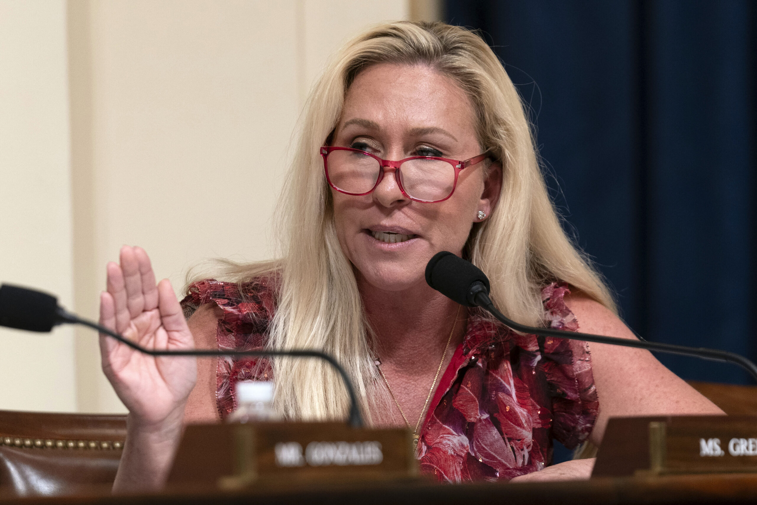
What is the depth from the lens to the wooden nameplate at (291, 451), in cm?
235.0
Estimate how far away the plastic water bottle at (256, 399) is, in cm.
266.4
